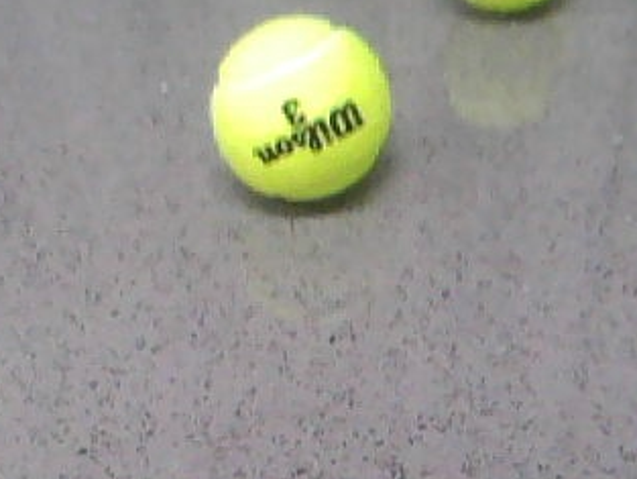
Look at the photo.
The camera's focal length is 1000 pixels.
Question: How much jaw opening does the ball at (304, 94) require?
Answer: 0.068 meters

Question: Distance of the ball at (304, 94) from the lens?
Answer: 0.363 meters

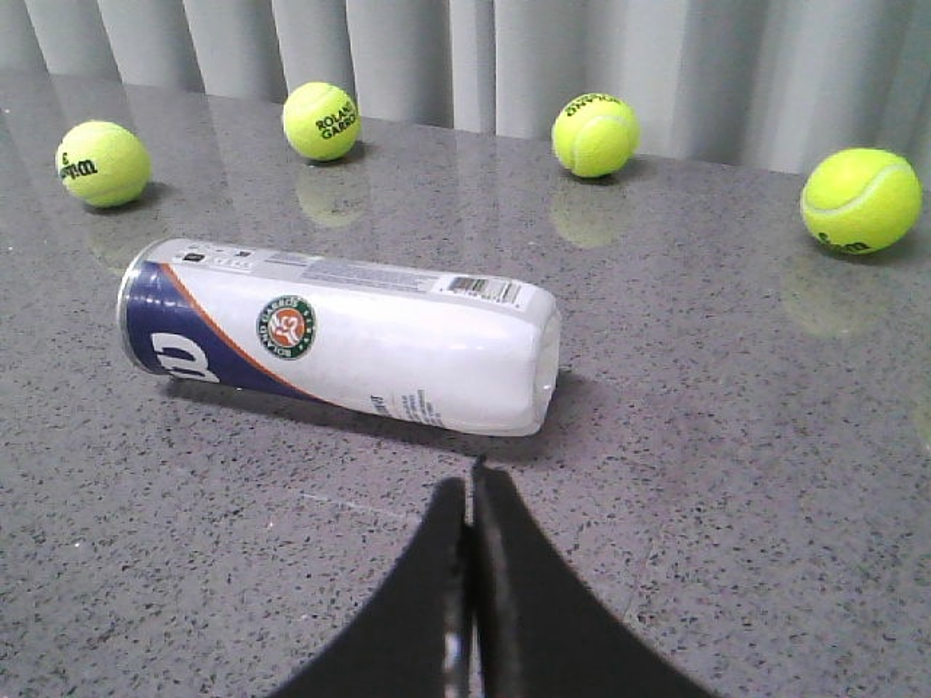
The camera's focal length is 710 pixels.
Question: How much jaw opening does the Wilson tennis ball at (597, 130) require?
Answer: 0.070 meters

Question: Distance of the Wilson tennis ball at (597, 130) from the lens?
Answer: 0.564 meters

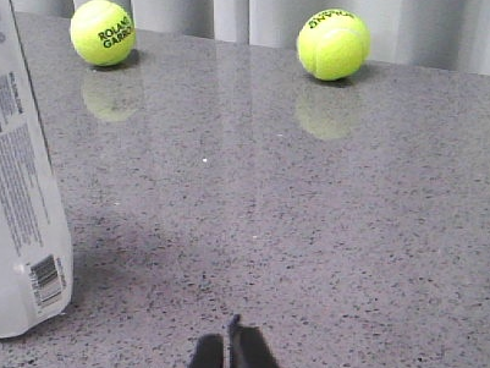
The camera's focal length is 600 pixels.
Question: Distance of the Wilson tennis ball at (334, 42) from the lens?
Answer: 0.564 meters

